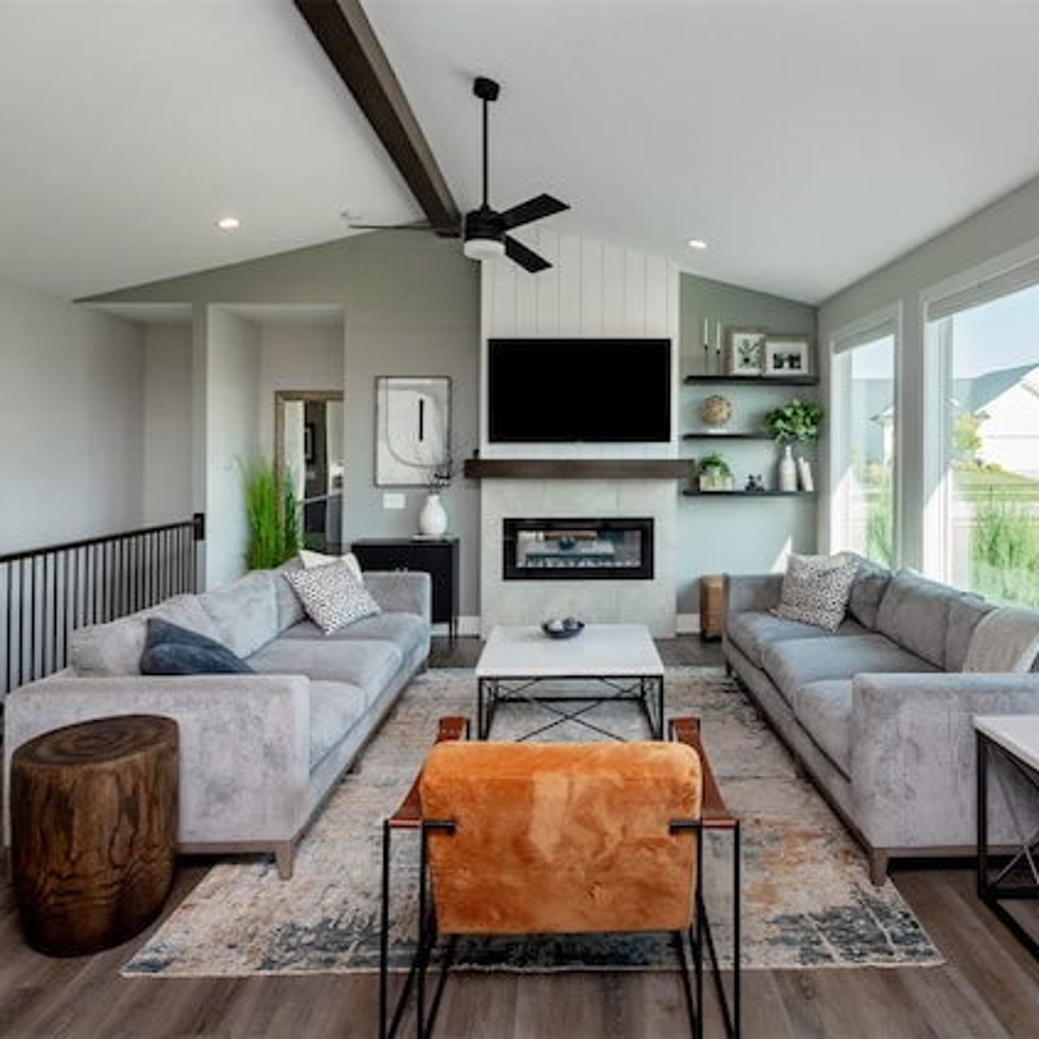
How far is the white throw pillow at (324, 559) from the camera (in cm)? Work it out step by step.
Opposite edges: (298, 555), (359, 565)
Physical span ≈ 37.6 cm
Apparent span = √((359 - 298)² + (565 - 555)²) = 62 px
Focal length ≈ 800 px
Distance from the camera = focal length · physical span / apparent span = 800 · 37.6 / 62 = 485.2 cm
